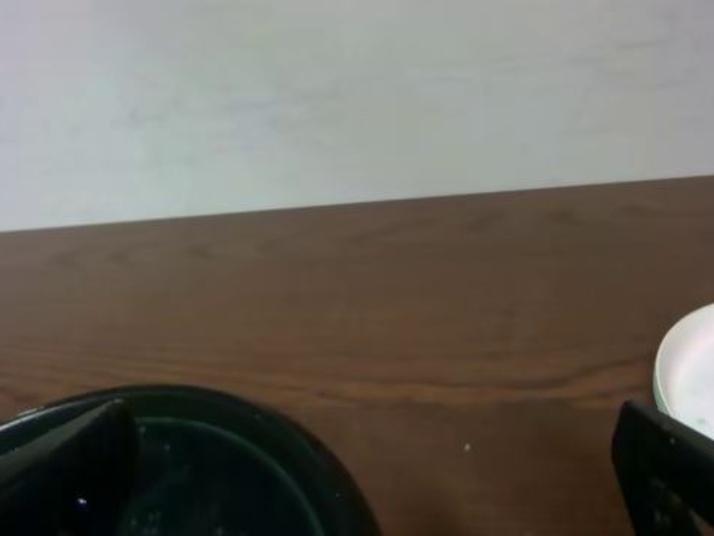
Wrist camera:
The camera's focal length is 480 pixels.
**Estimate the real-world distance between the plain white wall seen at [372, 90] and the point at [653, 227].**
13.0 inches.

**Which object lies further away from the lens, the plain white wall seen at [372, 90] or the point at [505, 386]?**
The plain white wall seen at [372, 90].

**which one is more distant the point at [634, 289] or the point at [653, 227]**
The point at [653, 227].

**Identify the one closer to the camera: the point at [152, 221] or the point at [272, 134].**
The point at [272, 134].

